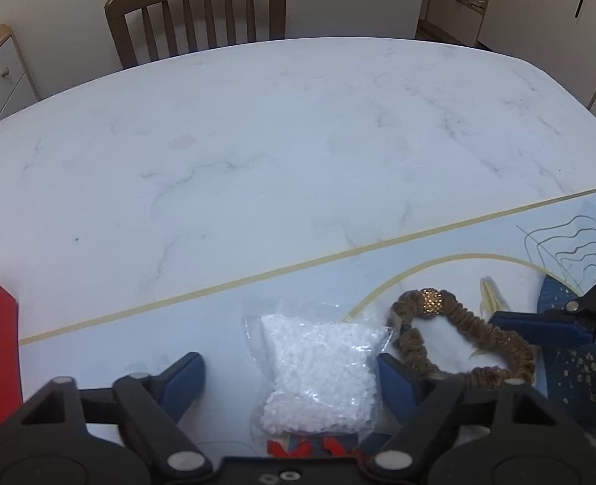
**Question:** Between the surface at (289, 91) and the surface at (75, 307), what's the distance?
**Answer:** 244 mm

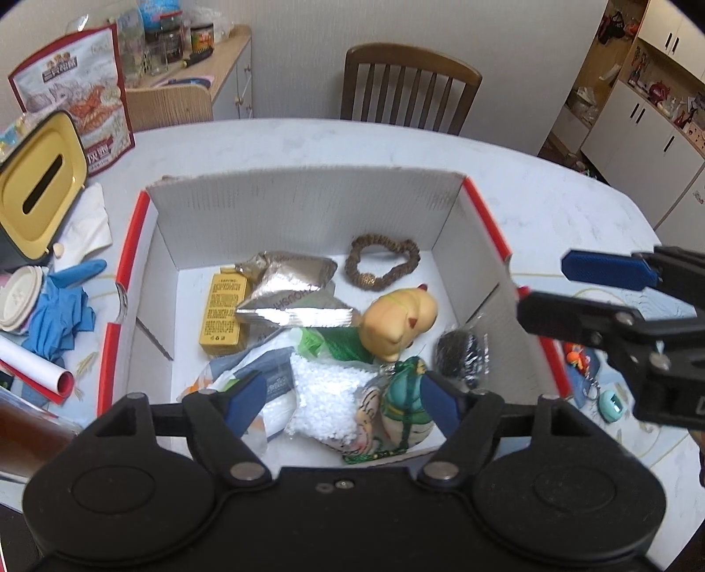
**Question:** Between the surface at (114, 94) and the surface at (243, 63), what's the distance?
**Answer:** 525 mm

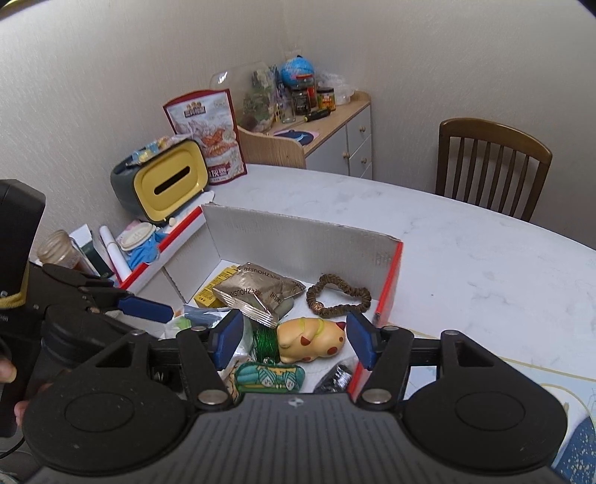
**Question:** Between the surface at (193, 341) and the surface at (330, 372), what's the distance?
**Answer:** 204 mm

